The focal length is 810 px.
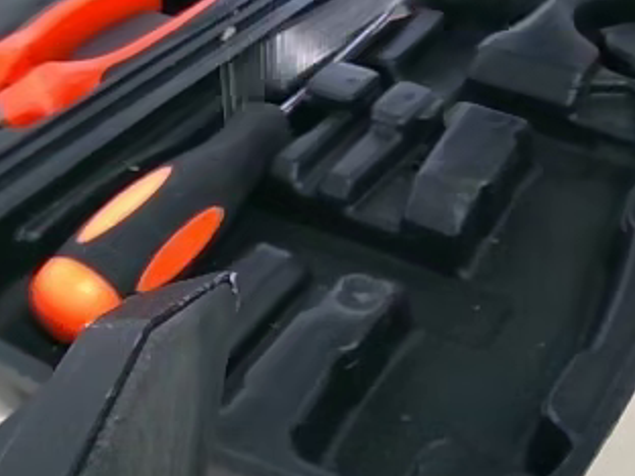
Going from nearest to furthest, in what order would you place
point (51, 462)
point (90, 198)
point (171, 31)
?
point (51, 462), point (90, 198), point (171, 31)

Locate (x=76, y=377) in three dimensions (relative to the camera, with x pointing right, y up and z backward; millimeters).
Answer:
(-21, -13, -75)

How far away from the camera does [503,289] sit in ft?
0.648

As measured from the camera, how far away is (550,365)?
17.8 cm

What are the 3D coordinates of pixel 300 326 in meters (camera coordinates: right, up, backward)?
(-0.003, -0.018, -0.169)

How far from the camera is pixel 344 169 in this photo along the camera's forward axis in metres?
0.214

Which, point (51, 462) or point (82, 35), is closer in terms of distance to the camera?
point (51, 462)

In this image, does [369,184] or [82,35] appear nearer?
[369,184]

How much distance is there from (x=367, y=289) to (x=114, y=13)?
14.8 cm

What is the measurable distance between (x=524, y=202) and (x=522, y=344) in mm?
53

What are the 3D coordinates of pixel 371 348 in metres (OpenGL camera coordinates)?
(0.012, -0.024, -0.171)

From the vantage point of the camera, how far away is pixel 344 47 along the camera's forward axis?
0.867 ft

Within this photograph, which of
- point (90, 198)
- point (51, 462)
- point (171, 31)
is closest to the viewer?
point (51, 462)

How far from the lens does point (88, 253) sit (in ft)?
0.593

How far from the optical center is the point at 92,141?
0.208 metres

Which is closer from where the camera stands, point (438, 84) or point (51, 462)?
point (51, 462)

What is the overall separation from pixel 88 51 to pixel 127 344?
0.650 feet

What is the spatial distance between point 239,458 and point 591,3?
0.205 meters

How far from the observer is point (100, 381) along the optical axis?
74 millimetres

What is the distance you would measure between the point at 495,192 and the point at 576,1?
0.333 feet

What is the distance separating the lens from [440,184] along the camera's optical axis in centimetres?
19.9

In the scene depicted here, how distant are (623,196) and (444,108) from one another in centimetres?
5.7

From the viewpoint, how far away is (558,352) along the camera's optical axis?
0.180 metres
